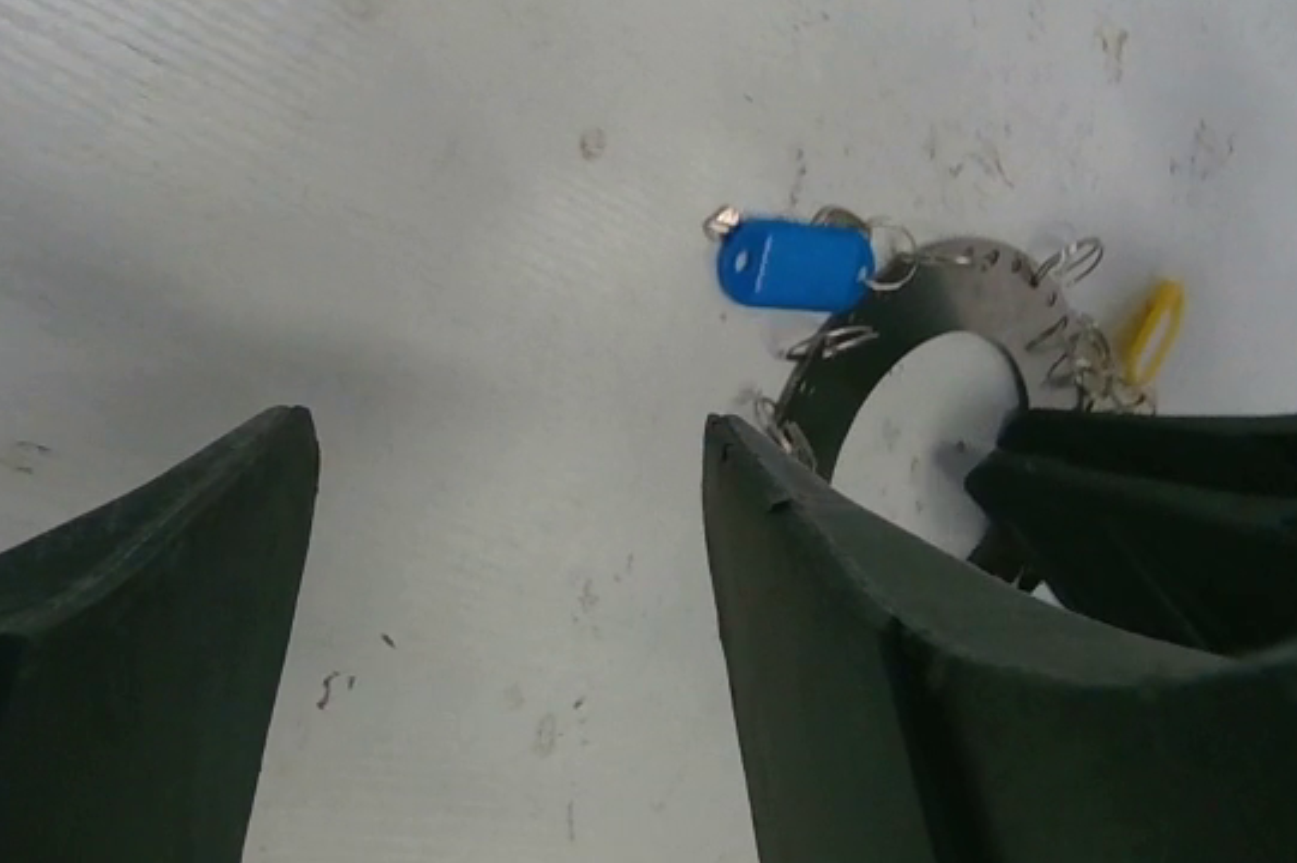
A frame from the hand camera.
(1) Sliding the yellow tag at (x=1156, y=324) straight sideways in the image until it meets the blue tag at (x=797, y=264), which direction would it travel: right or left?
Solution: left
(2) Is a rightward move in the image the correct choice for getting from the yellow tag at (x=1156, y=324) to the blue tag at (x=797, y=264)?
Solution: no
